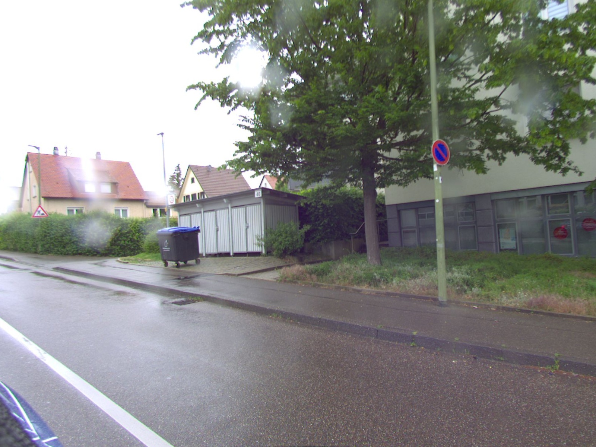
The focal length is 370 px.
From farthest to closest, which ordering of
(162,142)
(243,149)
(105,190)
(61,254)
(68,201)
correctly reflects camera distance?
(105,190) → (68,201) → (61,254) → (162,142) → (243,149)

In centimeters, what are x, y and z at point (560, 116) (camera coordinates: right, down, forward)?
(452, -180, 621)

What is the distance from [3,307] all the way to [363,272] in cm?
742

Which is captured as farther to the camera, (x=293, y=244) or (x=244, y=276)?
(x=293, y=244)

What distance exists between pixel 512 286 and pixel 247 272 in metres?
6.49

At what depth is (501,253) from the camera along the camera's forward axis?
10.5m

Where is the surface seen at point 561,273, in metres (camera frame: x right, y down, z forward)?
(5.16, 0.97, 7.07)

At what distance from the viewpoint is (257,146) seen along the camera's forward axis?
358 inches

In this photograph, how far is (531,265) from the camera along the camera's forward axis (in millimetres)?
8490

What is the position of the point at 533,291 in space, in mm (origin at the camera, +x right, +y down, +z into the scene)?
(3978, 1114, 6118)

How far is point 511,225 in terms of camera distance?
433 inches

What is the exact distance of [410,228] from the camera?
12963 millimetres

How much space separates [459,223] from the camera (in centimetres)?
1184

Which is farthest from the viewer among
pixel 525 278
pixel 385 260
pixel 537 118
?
pixel 385 260

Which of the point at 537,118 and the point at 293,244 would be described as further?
the point at 293,244

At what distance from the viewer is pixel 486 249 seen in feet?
36.7

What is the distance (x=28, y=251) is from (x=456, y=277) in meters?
26.0

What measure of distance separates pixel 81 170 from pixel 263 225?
39.4m

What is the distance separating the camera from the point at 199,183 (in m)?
53.9

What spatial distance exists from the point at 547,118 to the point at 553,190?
5.00 meters

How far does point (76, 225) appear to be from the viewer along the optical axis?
2158cm

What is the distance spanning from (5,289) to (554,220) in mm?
15132

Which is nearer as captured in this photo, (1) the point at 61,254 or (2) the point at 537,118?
(2) the point at 537,118
